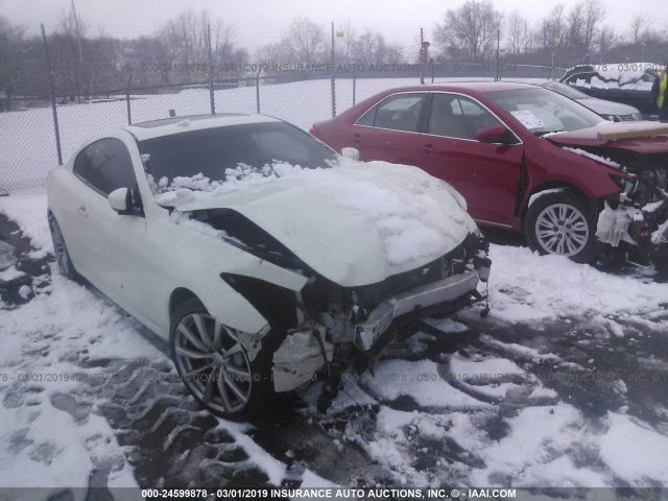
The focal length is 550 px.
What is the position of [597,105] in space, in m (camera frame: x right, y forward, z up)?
(5.05, 10.47, 2.77)

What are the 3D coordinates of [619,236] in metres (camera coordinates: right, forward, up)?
(2.46, 4.70, 0.12)

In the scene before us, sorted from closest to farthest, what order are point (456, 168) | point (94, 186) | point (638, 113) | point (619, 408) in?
1. point (619, 408)
2. point (94, 186)
3. point (456, 168)
4. point (638, 113)

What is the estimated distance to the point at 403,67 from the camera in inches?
926

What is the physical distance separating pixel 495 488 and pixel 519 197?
11.6 ft

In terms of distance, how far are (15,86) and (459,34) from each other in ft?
149

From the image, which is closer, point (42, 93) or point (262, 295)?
point (262, 295)

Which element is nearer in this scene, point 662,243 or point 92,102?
point 662,243

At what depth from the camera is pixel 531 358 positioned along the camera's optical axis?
3594mm

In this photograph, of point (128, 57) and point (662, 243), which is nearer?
point (662, 243)

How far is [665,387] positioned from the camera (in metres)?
3.22

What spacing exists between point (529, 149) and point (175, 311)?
3.75 m

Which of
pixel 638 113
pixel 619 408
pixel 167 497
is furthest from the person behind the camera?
pixel 638 113

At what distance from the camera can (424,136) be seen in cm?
614

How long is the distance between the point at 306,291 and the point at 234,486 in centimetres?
101

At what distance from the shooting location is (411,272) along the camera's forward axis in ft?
10.4

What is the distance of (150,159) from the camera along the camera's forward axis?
3867mm

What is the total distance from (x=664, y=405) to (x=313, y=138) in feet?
10.9

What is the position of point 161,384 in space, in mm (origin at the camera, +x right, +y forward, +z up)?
(-1091, 3451, -847)

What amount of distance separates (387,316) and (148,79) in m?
33.9

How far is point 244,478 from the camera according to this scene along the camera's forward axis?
8.60 ft

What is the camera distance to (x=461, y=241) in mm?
3482

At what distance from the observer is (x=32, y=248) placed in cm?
629
